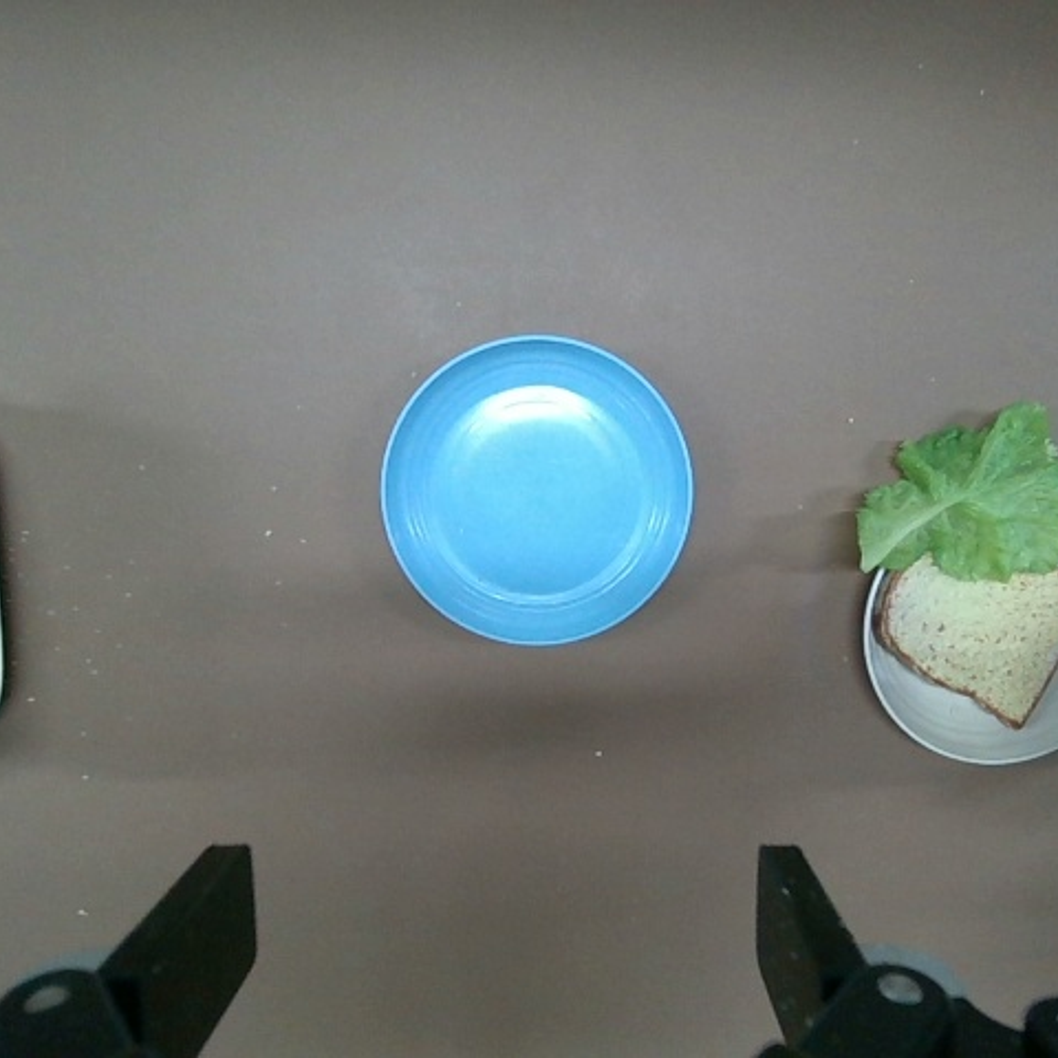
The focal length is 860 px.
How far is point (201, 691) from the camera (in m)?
0.578
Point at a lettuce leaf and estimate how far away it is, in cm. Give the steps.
Location: (984, 501)
Endpoints: (968, 430), (968, 578)
Apparent size = 578 - 430 = 148 px
True size ~ 9.9 cm
Depth = focal length * true size / apparent size = 860 * 9.9 / 148 = 57.5 cm
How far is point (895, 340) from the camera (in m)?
0.568
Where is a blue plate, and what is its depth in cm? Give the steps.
Location: (538, 468)
Endpoints: (427, 381), (647, 601)
Apparent size = sqrt((647 - 427)**2 + (601 - 381)**2) = 311 px
True size ~ 20.0 cm
Depth = focal length * true size / apparent size = 860 * 20.0 / 311 = 55.3 cm
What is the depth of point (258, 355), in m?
0.549
